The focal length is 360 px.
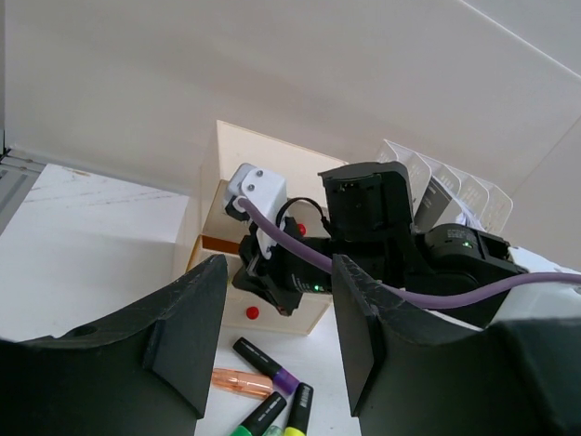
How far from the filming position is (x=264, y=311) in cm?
54.3

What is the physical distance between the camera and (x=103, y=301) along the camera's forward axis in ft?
1.60

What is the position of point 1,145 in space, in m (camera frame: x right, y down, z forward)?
(-0.531, -0.133, 0.663)

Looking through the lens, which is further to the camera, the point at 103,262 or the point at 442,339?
the point at 103,262

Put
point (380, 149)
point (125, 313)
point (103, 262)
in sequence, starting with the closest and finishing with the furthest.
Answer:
point (125, 313)
point (103, 262)
point (380, 149)

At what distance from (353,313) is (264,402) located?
1.389 feet

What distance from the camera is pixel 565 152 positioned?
0.89 meters

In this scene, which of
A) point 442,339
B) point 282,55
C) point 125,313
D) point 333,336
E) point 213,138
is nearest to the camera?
point 442,339

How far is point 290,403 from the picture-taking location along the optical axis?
0.48 m

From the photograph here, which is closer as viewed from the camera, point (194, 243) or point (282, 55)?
point (194, 243)

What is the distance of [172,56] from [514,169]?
33.74 inches

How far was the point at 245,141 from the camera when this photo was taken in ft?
1.66

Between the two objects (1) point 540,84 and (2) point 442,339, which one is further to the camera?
(1) point 540,84

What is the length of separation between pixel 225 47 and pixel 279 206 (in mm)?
427

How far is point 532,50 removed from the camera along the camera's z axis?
0.75 m

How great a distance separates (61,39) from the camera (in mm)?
589

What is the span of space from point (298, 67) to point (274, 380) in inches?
21.30

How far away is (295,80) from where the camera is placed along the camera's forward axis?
0.70 metres

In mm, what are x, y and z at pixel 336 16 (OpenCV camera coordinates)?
(81, -357, 643)

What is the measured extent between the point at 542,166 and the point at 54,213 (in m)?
1.10

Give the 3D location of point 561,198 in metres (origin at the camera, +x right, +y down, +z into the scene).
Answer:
(0.661, -0.047, 0.876)

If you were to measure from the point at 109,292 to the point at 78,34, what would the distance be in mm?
422

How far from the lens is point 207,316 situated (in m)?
0.12
